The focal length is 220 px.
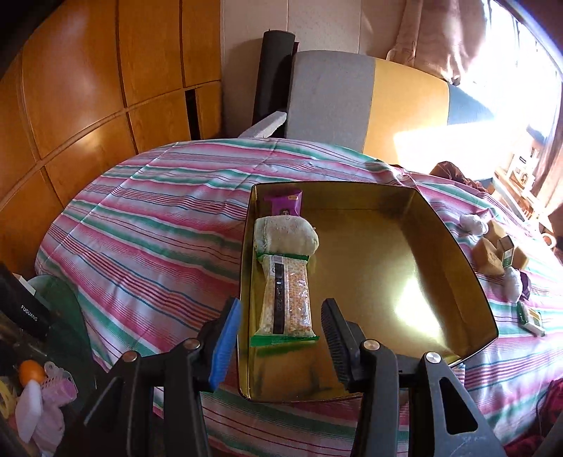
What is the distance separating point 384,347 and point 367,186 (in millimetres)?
294

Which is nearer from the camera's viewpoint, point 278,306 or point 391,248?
point 278,306

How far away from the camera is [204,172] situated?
1.440 ft

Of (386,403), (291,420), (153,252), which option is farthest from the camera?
(153,252)

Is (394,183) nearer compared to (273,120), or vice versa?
(394,183)

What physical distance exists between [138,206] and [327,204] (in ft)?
1.179

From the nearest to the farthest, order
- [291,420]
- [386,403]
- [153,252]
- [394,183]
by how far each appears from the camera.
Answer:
[386,403]
[291,420]
[153,252]
[394,183]

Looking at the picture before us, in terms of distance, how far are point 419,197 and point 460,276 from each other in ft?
0.489

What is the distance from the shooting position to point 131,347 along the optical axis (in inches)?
7.10

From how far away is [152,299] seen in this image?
0.740ft

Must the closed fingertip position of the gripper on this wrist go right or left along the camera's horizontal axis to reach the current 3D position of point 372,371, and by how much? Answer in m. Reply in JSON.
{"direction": "right", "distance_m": 0.032}

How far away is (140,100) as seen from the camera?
57.2 cm

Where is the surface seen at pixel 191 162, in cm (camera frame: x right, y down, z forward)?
(-22.1, -20.9, 47.9)

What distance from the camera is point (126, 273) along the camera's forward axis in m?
0.250

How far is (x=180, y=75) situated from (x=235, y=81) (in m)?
0.431

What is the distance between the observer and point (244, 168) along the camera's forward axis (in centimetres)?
43.7

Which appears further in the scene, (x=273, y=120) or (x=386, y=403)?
(x=273, y=120)

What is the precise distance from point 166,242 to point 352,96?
93.4cm

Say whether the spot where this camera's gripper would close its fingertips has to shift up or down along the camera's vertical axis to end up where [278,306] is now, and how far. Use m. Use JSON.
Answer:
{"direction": "down", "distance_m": 0.020}

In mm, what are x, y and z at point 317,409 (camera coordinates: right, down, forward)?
(34, 147, 151)

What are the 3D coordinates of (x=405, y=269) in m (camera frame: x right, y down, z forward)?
(0.174, 0.031, 0.262)

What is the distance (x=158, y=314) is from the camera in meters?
0.213

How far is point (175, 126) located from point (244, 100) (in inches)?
20.30

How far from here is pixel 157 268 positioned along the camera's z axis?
0.850 ft

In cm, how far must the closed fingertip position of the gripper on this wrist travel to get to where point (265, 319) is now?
6.4

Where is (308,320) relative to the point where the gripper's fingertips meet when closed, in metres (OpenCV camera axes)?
(0.027, 0.035, 0.063)

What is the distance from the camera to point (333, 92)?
2.502 ft
